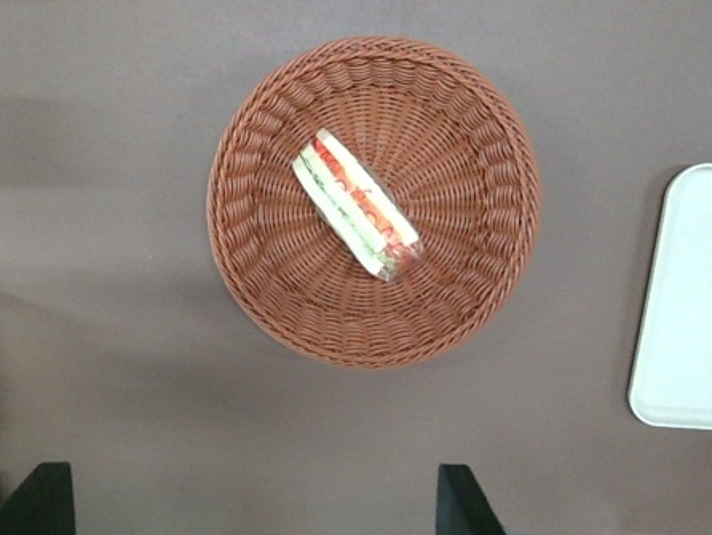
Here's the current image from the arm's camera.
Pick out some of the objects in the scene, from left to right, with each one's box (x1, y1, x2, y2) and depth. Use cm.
- brown wicker basket: [208, 37, 540, 369]; 57.8 cm
- packaged bread: [292, 128, 423, 281]; 51.5 cm

